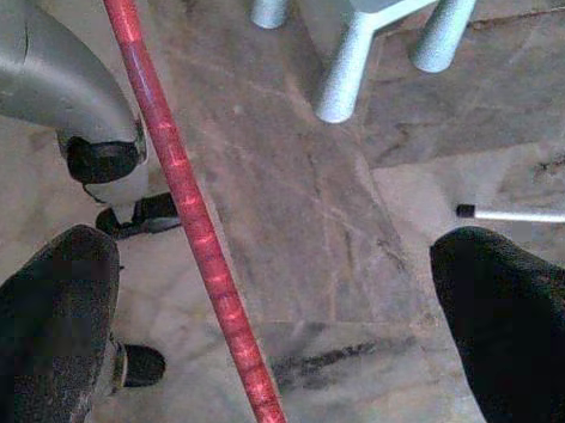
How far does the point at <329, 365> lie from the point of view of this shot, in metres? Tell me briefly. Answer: Relative to the camera, the point at <329, 365> sits at a depth of 0.827 metres.
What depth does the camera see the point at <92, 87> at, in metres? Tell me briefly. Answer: The point at <92, 87> has a depth from the camera of 0.443 metres.
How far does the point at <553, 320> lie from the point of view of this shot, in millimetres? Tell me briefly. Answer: The estimated depth of the point at <553, 320> from the camera is 71 millimetres.
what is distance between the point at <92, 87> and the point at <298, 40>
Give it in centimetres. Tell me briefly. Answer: The distance of the point at <92, 87> from the point at <298, 40> is about 66.5 centimetres.
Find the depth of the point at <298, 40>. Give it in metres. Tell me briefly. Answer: The depth of the point at <298, 40> is 1.025 metres.
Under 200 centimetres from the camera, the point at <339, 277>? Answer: Yep.
